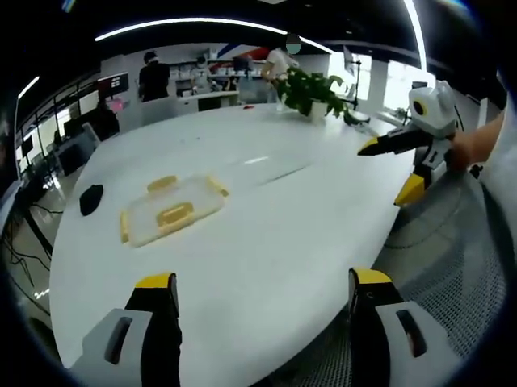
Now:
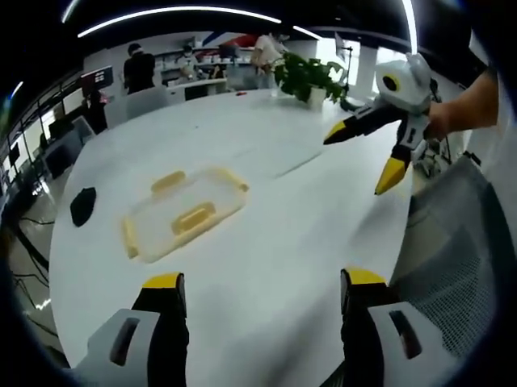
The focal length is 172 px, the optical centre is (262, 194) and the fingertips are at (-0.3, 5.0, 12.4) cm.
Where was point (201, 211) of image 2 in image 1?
[180, 209]
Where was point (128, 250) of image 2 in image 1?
[121, 236]
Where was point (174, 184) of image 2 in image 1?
[166, 186]
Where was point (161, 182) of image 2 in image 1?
[155, 183]
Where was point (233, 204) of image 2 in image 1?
[211, 206]
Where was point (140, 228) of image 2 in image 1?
[132, 220]
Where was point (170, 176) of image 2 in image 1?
[163, 179]
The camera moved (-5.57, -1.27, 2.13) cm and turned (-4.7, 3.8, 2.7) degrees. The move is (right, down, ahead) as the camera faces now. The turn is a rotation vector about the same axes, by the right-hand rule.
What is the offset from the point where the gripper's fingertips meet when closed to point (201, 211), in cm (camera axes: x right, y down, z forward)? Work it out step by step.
In image 1: (180, 209)
Lens distortion: too large to triangulate
Estimated depth ≈ 19.5 cm
Right of the camera ≈ -7.3 cm
Down from the camera ≈ 2.0 cm
From the fingertips = (right, down, depth) − fingertips = (-7.3, 2.0, 19.5) − (-0.3, 5.0, 12.4) = (-7.0, -3.0, 7.1) cm
Between the fingers? no
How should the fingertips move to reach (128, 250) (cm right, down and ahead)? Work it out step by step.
In image 1: (121, 236)
Lens distortion: too large to triangulate
Estimated depth ≈ 17.1 cm
Right of the camera ≈ -18.4 cm
Down from the camera ≈ 7.6 cm
From the fingertips = (right, down, depth) − fingertips = (-18.4, 7.6, 17.1) − (-0.3, 5.0, 12.4) = (-18.1, 2.6, 4.7) cm
Between the fingers? no
